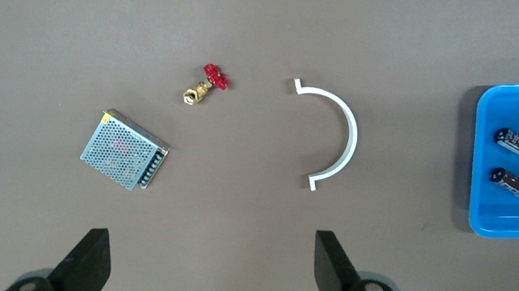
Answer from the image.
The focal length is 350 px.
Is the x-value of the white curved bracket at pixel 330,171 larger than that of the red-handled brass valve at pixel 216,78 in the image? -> Yes.
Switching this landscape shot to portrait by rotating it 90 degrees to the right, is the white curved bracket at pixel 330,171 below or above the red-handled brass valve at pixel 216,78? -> Below.
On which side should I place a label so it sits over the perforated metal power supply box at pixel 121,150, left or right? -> Left.
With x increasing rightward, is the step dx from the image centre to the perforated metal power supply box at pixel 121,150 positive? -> No.
